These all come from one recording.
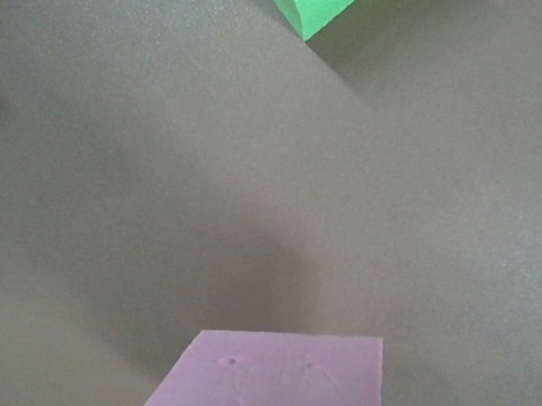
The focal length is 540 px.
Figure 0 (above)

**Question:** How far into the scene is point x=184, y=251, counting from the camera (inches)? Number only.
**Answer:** 9.2

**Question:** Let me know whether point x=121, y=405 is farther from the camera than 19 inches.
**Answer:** no

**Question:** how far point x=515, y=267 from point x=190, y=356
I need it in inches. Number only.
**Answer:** 5.6

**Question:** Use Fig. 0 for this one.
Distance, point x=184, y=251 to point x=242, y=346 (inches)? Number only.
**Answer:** 3.2

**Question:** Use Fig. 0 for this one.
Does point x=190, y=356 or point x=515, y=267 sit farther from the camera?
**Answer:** point x=515, y=267

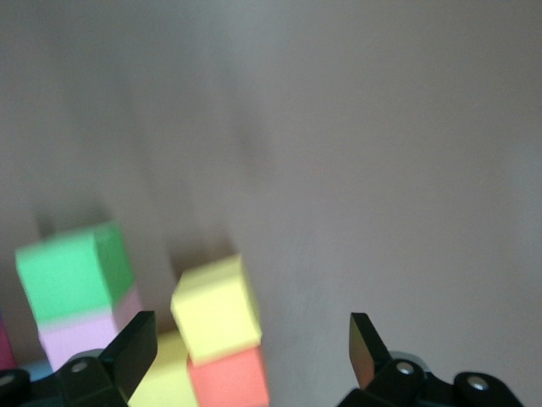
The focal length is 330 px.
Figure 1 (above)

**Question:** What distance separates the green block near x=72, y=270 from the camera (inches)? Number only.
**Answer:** 10.2

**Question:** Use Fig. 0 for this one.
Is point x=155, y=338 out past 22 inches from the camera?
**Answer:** no

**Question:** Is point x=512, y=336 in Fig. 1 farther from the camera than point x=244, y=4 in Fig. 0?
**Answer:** yes

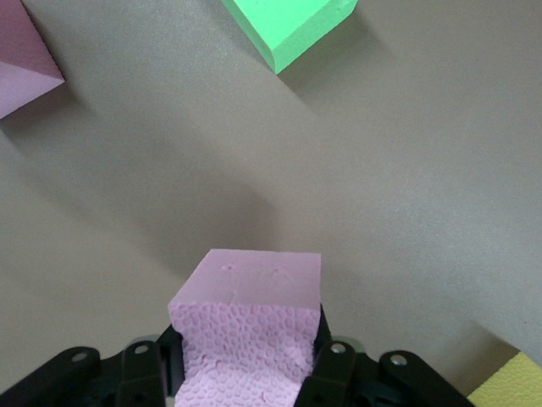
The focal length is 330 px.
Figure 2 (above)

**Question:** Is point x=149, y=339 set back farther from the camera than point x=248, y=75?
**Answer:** no

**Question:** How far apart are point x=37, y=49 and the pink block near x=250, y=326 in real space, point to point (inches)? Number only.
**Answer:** 8.7

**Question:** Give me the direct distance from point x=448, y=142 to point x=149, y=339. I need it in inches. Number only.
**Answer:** 8.2

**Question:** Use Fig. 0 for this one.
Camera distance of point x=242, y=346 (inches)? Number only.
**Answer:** 6.3

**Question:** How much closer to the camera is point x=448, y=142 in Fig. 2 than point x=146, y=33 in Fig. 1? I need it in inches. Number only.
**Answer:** 3.3

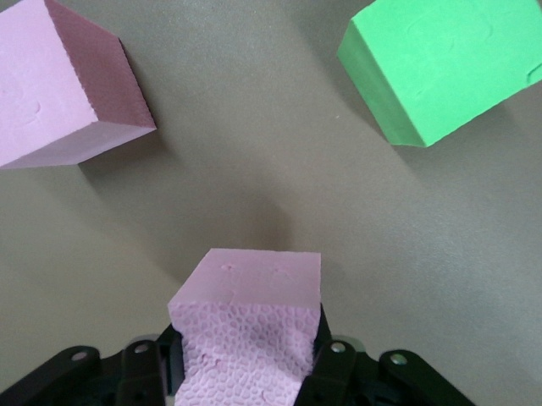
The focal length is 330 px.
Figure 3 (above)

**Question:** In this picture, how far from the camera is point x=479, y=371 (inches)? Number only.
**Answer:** 8.6

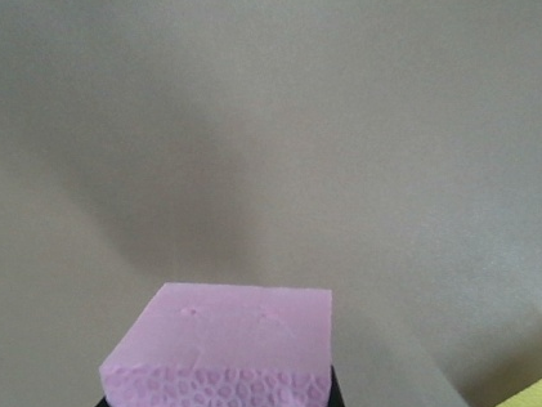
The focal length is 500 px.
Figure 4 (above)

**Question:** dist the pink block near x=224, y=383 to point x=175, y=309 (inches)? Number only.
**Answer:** 1.6

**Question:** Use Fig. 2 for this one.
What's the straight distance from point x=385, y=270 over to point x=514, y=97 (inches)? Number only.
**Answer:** 5.5

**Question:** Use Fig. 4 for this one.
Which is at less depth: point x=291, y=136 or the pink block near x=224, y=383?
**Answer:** pink block near x=224, y=383

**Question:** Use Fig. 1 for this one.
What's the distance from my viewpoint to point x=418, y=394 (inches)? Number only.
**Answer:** 3.7

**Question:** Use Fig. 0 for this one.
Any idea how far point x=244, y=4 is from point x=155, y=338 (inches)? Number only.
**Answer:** 5.7

